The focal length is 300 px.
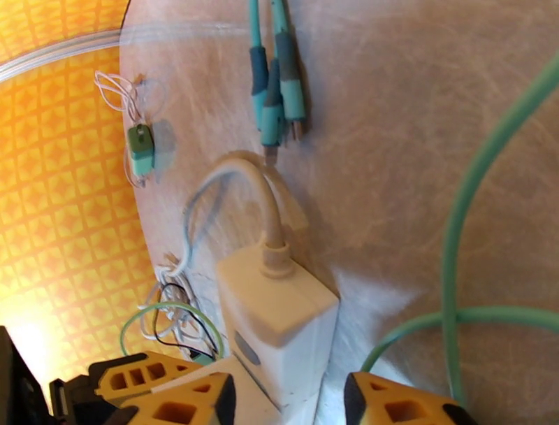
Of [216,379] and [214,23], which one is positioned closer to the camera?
[216,379]

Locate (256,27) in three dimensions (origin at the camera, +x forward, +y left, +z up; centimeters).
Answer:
(9.1, 1.3, 7.6)

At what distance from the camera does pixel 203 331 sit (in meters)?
0.33

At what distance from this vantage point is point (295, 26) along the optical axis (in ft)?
0.27

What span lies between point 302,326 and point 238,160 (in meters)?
0.08

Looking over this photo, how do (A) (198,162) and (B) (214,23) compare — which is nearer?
(B) (214,23)

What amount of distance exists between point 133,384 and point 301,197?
0.13 meters

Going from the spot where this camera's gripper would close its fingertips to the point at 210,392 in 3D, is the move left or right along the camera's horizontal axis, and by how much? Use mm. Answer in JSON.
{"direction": "left", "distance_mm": 25}

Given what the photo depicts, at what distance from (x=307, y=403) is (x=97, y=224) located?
59.9cm

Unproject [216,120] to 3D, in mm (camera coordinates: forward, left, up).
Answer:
(148, 39, 58)

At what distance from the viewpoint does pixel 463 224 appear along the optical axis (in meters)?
0.06

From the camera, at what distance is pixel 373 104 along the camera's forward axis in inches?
2.81

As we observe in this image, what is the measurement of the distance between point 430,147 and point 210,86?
0.416 feet

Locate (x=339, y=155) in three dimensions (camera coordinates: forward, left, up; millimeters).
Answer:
(88, -15, 22)

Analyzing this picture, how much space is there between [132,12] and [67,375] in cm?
80.8

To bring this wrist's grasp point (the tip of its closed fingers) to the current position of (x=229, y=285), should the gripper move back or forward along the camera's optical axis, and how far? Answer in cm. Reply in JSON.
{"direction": "forward", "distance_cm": 2.3}

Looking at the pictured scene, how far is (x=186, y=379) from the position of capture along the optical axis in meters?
0.13

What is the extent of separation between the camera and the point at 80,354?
527 millimetres

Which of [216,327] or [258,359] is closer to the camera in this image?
[258,359]

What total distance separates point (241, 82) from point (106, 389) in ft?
0.54

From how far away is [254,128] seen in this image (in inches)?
4.76

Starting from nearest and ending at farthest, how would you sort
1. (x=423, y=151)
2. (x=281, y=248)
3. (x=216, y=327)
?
1. (x=423, y=151)
2. (x=281, y=248)
3. (x=216, y=327)

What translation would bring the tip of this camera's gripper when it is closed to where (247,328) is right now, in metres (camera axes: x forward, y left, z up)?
(0.020, 0.019, 0.010)

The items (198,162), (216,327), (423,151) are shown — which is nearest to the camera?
(423,151)

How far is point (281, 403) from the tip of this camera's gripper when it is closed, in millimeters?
42

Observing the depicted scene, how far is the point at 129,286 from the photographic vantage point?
60.1cm

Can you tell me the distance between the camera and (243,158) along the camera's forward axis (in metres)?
0.14
